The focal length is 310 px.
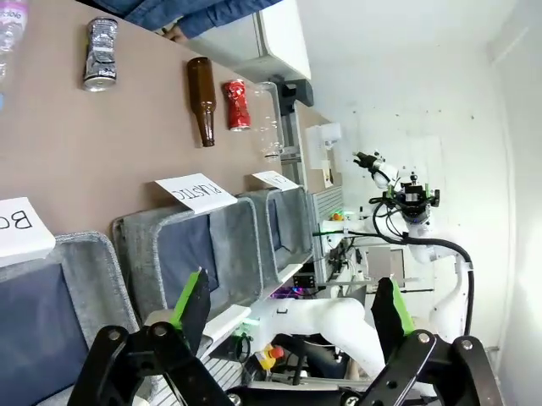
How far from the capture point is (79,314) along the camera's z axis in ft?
1.10

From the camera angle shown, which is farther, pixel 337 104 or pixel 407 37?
pixel 337 104

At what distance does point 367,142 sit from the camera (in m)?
3.20

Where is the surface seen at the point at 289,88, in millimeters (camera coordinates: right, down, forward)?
(186, -1243, 3038)

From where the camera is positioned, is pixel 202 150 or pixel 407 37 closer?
pixel 202 150

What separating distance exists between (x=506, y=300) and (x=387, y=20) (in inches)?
131.62

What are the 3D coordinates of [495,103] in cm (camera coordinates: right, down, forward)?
(241.6, -111.9, 254.1)

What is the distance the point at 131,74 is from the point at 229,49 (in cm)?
110.5

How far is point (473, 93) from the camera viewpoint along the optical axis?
2628 millimetres

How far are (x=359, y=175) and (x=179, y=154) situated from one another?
279.7 centimetres

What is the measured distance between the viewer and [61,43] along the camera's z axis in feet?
1.08

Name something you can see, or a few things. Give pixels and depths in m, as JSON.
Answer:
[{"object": "dark printed can", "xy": [100, 55], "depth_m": 0.357}, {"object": "red can", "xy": [238, 105], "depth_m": 0.729}]

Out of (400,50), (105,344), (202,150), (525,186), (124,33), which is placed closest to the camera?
(105,344)

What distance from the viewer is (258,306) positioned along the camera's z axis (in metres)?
0.93

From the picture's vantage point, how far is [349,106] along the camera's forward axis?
319.9 centimetres

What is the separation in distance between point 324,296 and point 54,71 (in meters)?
1.97

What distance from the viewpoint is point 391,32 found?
2.56m

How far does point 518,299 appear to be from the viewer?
8.150 feet
